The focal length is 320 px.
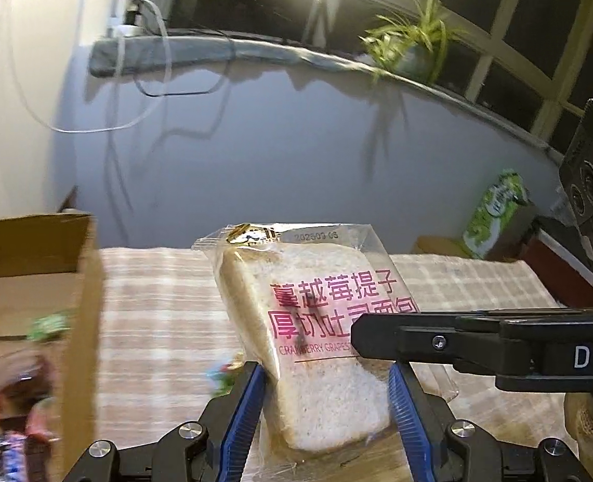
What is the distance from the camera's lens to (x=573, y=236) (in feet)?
2.957

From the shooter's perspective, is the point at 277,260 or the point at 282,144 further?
the point at 282,144

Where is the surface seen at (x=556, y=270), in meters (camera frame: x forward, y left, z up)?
(0.723, -0.775, -0.058)

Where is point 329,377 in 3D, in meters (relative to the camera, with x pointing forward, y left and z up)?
(0.111, -0.012, -0.051)

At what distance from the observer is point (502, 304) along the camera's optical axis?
352mm

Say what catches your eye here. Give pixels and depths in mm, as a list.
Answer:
- green carton (496, 211): 830 mm
- potted plant (413, 45): 587 mm
- open cardboard box (85, 304): 182 mm
- plaid-covered table (153, 304): 249 mm
- small colourful sweet (223, 375): 196 mm

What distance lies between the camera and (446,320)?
0.326ft

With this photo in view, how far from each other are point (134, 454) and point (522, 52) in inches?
84.95

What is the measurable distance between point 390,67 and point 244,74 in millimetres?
309

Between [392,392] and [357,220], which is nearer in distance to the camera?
[392,392]

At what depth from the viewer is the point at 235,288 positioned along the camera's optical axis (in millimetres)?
136

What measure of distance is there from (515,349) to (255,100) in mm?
658

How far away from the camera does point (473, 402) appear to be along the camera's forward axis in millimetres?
226

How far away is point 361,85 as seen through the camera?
63.9 cm

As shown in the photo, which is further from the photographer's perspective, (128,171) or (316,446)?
(128,171)

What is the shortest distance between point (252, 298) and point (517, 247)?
1.072 metres

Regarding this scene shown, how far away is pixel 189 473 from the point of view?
56 millimetres

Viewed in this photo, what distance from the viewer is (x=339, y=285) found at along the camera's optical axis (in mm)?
147
